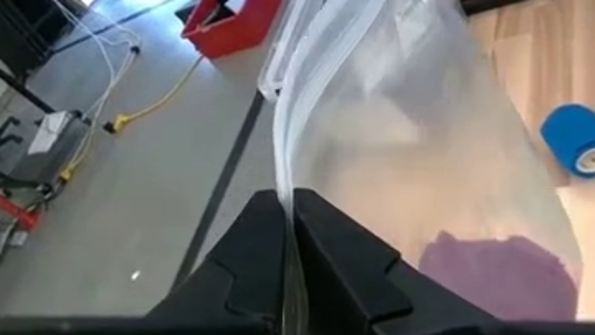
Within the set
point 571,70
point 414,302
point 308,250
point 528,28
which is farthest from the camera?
point 528,28

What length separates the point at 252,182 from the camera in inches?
85.89

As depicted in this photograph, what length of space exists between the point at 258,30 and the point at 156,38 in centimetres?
132.6

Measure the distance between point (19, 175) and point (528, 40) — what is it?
3.450m

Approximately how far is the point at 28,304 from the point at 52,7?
3.572m

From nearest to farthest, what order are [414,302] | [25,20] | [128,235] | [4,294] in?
[414,302], [128,235], [4,294], [25,20]

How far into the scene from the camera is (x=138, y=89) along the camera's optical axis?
3464mm

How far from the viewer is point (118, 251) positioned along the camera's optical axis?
2400mm

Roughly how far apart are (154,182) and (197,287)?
2639 mm

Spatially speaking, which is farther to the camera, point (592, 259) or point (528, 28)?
point (528, 28)

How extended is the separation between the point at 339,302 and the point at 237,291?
0.055 feet

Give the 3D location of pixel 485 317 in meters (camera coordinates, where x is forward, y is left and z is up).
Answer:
(0.062, -0.020, -0.016)

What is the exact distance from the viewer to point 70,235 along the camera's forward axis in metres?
2.745

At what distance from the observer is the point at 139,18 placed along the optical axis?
4.362 m

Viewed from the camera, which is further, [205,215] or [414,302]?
[205,215]

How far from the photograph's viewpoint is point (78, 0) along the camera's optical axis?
5109mm

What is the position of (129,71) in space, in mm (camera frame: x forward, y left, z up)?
(3758, 1230, 699)

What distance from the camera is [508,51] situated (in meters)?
0.675

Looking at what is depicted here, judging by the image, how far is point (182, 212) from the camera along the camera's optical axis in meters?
2.330

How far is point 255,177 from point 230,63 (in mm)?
1005

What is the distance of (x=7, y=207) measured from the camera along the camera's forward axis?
299.0 cm

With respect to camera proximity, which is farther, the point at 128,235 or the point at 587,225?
the point at 128,235

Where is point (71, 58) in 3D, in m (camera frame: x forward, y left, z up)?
(4.739, 2.117, 1.018)
